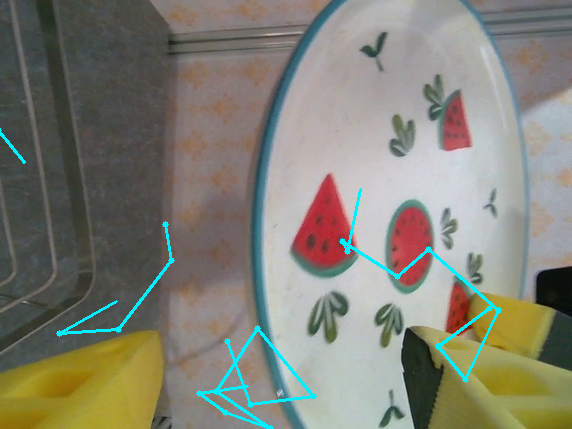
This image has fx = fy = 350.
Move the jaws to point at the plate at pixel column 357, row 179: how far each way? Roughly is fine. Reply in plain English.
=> Move 26mm to the right and 28mm up.
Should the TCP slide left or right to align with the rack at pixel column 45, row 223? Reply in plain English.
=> Left, that's it.
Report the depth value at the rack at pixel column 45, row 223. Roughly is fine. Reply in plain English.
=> Close to 371mm.
